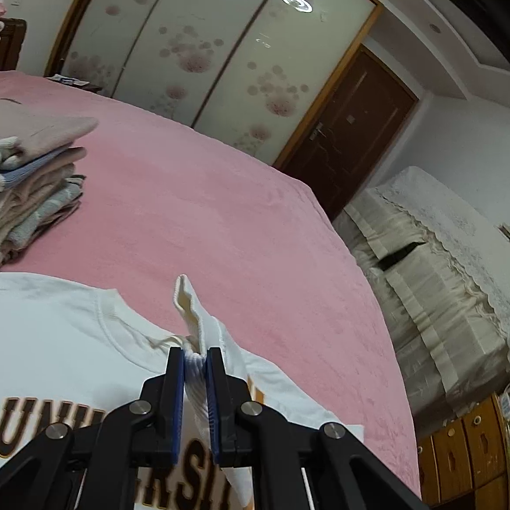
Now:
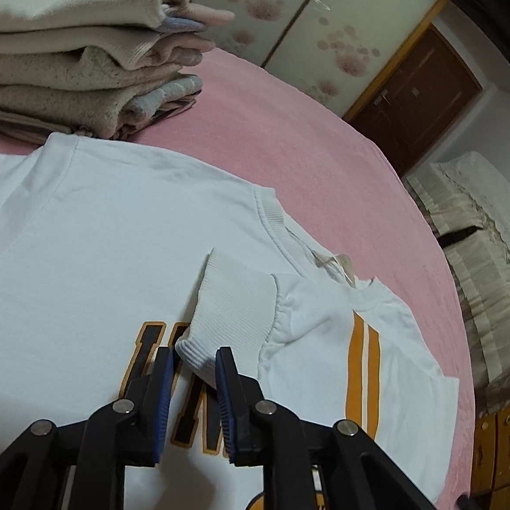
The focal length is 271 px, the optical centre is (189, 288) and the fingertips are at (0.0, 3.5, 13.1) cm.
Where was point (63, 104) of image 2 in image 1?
out of view
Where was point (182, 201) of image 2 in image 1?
[37, 315]
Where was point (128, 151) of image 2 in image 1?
[5, 279]
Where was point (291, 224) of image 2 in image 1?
[129, 316]
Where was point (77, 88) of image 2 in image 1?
out of view
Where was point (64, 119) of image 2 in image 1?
out of view
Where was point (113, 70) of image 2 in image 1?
out of view
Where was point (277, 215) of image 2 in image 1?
[111, 313]
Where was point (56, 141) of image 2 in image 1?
out of view
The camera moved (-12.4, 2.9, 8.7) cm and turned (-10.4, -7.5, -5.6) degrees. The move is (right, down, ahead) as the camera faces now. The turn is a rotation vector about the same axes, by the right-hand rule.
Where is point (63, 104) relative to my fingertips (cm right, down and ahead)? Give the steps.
Match in image 1: out of view, so can't triangulate
Estimated depth ~ 17.1 cm
Right of the camera ~ -10.7 cm
Down from the camera ~ -15.7 cm
Offset = (right, down, depth) - fingertips = (-10.7, -15.7, 17.1) - (0.0, 3.5, 13.1) = (-10.7, -19.2, 4.0) cm
Is that point where the fingertips would close? no
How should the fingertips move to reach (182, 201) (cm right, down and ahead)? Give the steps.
Match in image 1: (37, 315)
Lens distortion: too large to triangulate
Estimated depth ~ 19.0 cm
Right of the camera ~ -0.6 cm
Down from the camera ~ -6.3 cm
Offset = (right, down, depth) - fingertips = (-0.6, -6.3, 19.0) - (0.0, 3.5, 13.1) = (-0.6, -9.8, 5.9) cm
Is that point where the fingertips would close? no
